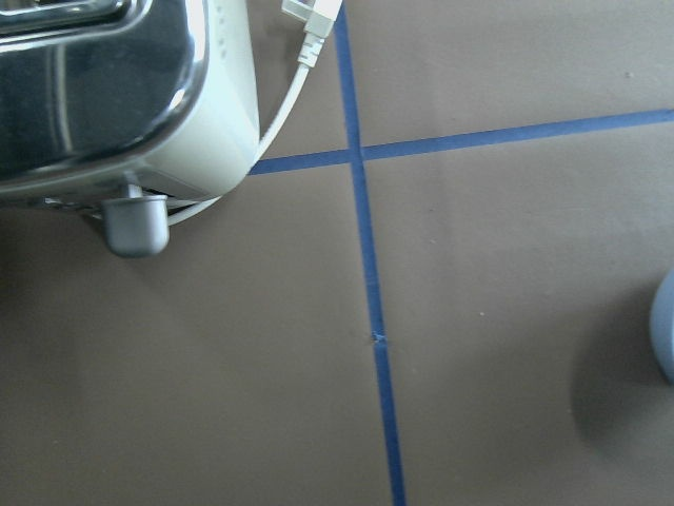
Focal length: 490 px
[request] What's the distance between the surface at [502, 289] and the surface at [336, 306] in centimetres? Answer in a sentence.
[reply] From the surface at [502, 289] to the surface at [336, 306] it is 12.2 centimeters.
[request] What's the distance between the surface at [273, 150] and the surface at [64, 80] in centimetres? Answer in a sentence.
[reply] From the surface at [273, 150] to the surface at [64, 80] it is 19.2 centimeters.
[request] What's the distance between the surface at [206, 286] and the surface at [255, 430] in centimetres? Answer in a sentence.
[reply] From the surface at [206, 286] to the surface at [255, 430] it is 11.0 centimeters.
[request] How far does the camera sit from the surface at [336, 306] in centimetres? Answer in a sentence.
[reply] Relative to the camera, the surface at [336, 306] sits at a depth of 35.4 centimeters.
